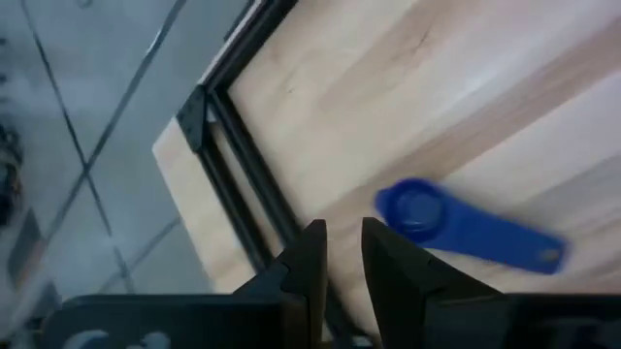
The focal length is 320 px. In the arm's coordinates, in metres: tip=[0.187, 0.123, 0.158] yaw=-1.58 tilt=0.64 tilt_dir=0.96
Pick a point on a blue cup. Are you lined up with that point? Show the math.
Blue cup: at (456, 225)
Going straight down, the gripper lands at: (433, 200)
Error right in the image ≈ 0.017 m
Error up in the image ≈ -0.017 m
Image right, in the arm's axes = (cos(yaw), sin(yaw)) = (cos(-1.58), sin(-1.58)) = (-0.009, -1.000)
Image up, in the arm's axes = (-sin(yaw), cos(yaw)) = (1.000, -0.009)
Move = error right × image right + error up × image up = 0.017 × (-0.009, -1.000) + (-0.017) × (1.000, -0.009) = (-0.017, -0.017) m
Goal = tip + move = (0.187, 0.123) + (-0.017, -0.017) = (0.170, 0.106) m
Distance to move = √((-0.017)² + (-0.017)²) = 0.024 m
Lined up (within 0.02 m)? 0.024 ≥ 0.02, so no
